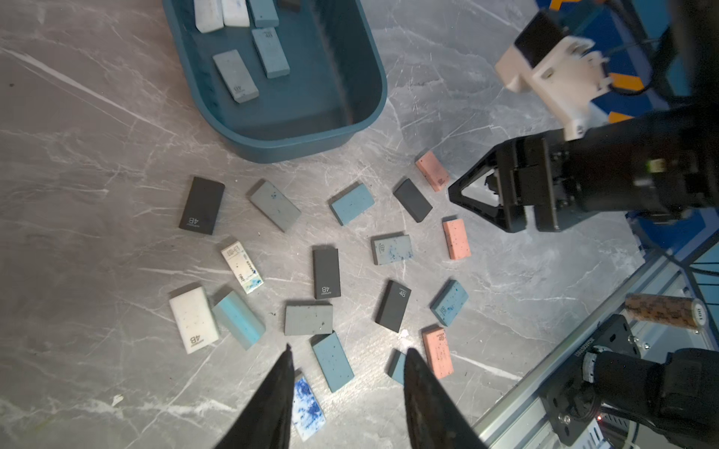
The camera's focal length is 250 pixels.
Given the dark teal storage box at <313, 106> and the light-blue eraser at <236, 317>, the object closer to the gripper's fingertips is the light-blue eraser.
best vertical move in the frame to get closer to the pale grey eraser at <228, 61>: up
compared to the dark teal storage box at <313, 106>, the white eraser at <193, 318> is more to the left in this shot.
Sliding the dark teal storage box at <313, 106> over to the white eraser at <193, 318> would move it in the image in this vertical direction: down.
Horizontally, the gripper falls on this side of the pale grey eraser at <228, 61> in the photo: right
